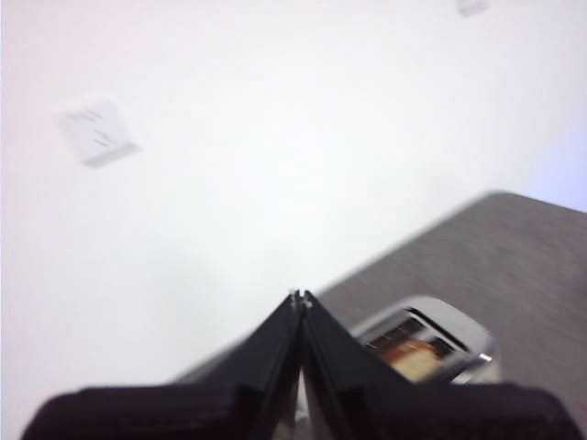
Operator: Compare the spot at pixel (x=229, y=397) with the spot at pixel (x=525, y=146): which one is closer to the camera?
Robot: The spot at pixel (x=229, y=397)
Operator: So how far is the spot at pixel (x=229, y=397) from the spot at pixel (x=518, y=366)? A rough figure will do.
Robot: 757 millimeters
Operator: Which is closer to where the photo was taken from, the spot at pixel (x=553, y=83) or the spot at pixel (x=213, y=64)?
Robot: The spot at pixel (x=213, y=64)
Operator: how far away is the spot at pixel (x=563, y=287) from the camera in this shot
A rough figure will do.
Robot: 801 millimeters
